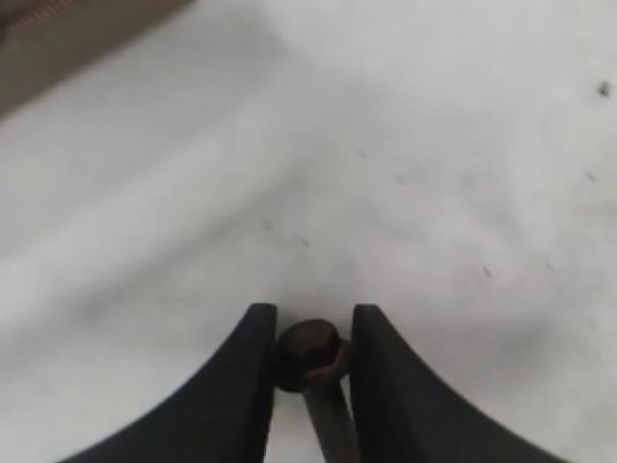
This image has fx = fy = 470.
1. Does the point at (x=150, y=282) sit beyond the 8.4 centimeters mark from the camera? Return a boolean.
true
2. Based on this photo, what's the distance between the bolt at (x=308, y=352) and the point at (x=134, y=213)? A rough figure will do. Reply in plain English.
Roughly 6 centimeters.
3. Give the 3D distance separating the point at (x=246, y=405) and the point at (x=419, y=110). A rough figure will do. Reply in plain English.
Roughly 9 centimeters in a straight line.
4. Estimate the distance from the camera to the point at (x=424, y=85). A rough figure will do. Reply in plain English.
About 13 centimeters from the camera.
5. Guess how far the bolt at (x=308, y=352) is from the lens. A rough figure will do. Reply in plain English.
Around 10 centimeters.
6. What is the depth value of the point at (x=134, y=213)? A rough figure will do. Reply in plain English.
Close to 12 centimeters.
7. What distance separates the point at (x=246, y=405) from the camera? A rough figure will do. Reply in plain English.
Roughly 7 centimeters from the viewpoint.
